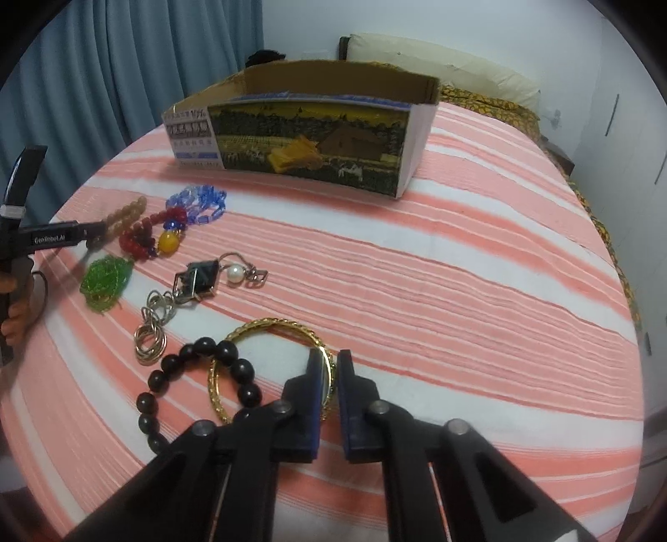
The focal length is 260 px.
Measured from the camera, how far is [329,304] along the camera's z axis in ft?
0.487

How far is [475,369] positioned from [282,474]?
0.115m

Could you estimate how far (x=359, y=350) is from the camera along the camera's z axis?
13.2cm

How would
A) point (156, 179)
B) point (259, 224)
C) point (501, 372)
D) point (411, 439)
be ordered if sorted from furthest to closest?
point (156, 179) → point (259, 224) → point (501, 372) → point (411, 439)

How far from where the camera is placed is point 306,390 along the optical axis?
0.093 meters

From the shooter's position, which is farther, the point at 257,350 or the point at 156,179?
the point at 156,179

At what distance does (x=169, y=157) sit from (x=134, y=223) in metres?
0.152

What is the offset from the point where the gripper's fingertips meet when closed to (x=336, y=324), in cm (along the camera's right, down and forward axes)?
(0.3, -1.6, 1.2)

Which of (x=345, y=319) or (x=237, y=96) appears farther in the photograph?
(x=237, y=96)

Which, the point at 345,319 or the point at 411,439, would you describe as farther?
the point at 345,319

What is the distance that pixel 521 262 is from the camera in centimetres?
16.5

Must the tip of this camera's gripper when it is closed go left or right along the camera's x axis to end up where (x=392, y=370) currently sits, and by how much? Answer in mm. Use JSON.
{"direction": "right", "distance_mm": 32}

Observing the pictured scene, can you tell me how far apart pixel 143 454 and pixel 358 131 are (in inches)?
10.06

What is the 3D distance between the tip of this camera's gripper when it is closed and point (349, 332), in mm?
18

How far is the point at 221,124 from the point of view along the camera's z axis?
0.633ft

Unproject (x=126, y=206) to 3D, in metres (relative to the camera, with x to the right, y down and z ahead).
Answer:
(-0.226, -0.092, 0.211)

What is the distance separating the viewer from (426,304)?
14.7cm

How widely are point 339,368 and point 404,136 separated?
0.162 meters

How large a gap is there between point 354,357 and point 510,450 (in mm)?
108

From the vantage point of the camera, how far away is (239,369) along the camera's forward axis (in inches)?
4.53

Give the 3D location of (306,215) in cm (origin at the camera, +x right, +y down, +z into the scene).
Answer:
(-1.7, -5.6, 19.3)

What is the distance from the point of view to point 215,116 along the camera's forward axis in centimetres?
18.6

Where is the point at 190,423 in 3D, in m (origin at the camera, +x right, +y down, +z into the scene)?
(-0.072, 0.071, 0.106)

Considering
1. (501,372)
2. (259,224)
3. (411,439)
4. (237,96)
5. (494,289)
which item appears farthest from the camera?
(237,96)

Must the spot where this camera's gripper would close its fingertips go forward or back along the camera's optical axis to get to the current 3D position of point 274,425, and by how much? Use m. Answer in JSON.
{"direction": "back", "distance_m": 0.058}

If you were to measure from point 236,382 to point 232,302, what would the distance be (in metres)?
0.052

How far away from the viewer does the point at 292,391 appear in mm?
93
